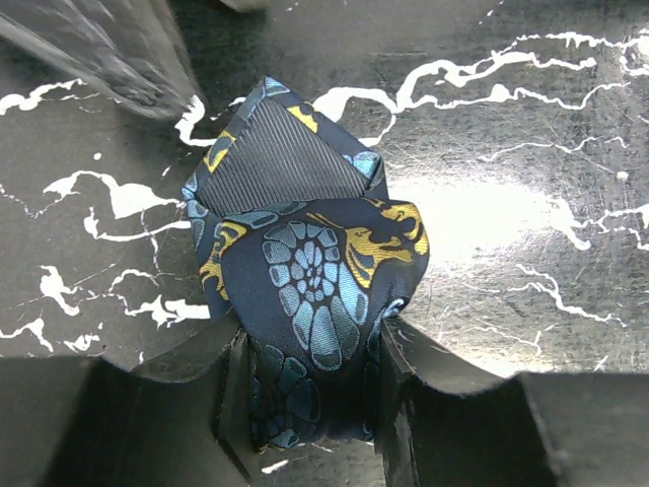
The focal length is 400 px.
- closest between the spot at 227,170 and the spot at 269,239: The spot at 269,239.
- camera depth of the spot at 626,368: 0.159 m.
- camera-to-spot at 406,188 distance: 0.160 m.
- the spot at 18,234 vs the spot at 125,407 farther: The spot at 18,234.
- the spot at 570,326 camera distance: 0.159 m.
